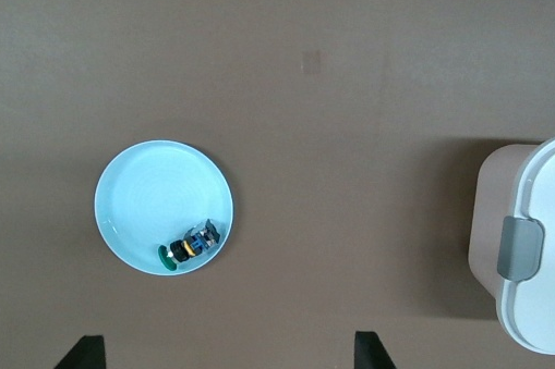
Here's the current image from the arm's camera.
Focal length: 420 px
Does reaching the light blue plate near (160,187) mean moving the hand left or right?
left
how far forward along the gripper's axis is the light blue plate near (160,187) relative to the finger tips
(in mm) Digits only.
409
